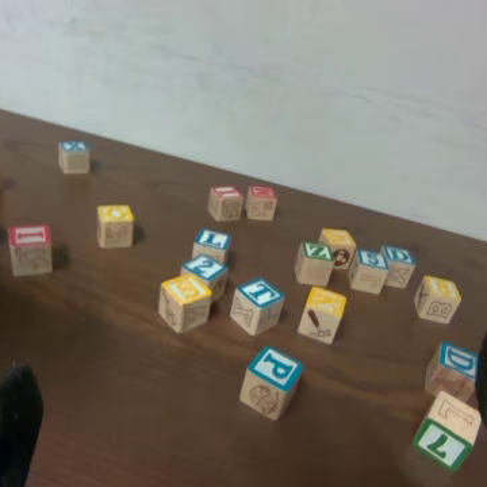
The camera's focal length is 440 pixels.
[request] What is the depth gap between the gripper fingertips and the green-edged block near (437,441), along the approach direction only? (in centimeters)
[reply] 13.4 centimeters.
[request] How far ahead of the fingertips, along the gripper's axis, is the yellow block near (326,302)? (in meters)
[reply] 0.237 meters.
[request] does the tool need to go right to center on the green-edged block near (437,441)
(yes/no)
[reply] Yes.
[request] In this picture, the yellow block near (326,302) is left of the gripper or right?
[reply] Right.
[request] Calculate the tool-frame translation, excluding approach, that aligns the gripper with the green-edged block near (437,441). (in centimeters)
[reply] 11.9 centimeters to the right, 16.6 centimeters down.
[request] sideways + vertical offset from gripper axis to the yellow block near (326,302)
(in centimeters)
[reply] 5.8 centimeters to the right, 12.4 centimeters down.
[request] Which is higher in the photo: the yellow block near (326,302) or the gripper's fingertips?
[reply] The yellow block near (326,302).
